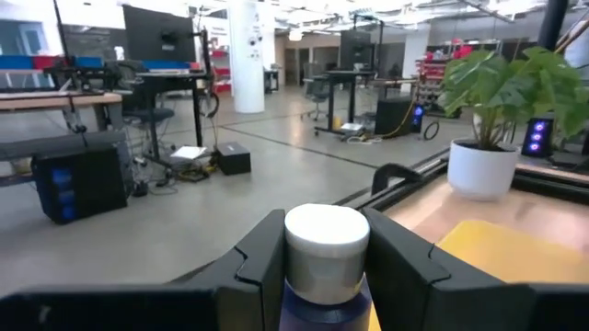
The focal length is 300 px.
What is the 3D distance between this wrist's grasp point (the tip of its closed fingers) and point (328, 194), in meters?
2.40

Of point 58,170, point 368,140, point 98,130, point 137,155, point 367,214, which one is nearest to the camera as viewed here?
point 367,214

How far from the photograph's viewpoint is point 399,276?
7.2 centimetres

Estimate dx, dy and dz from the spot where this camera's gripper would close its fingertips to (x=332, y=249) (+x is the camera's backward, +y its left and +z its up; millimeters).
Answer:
(30, 1, -3)

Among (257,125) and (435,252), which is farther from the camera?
(257,125)

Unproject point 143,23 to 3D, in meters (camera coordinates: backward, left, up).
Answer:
(-2.441, 1.274, 1.200)

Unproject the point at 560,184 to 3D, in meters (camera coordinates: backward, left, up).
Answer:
(-0.488, -0.435, -0.026)

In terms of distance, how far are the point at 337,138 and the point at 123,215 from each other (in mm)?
2881

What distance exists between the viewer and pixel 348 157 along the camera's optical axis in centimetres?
341.6

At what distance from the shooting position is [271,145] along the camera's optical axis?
153.59 inches

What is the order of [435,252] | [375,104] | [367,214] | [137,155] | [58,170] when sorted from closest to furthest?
[435,252] → [367,214] → [58,170] → [137,155] → [375,104]

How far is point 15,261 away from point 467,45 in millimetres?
6006

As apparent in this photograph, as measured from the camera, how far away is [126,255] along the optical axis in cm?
170.1

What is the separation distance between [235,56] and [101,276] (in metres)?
4.27

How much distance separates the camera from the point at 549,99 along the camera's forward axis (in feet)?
1.25

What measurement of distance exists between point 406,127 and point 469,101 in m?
4.11

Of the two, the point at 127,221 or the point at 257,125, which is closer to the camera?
the point at 127,221

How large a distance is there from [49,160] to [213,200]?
108.6cm

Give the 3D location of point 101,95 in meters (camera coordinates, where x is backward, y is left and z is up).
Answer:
(-2.189, 1.449, 0.543)

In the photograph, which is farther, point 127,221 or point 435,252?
point 127,221

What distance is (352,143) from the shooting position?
3933 millimetres

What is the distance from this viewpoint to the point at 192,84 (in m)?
3.10

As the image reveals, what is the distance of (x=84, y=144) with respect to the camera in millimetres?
2105

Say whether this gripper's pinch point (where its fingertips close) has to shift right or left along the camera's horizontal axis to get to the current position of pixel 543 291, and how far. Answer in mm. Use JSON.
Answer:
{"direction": "right", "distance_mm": 20}

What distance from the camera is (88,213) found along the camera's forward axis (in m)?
2.08

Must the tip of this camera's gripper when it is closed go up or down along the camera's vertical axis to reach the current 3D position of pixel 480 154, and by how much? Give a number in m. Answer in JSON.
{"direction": "up", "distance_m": 0.039}
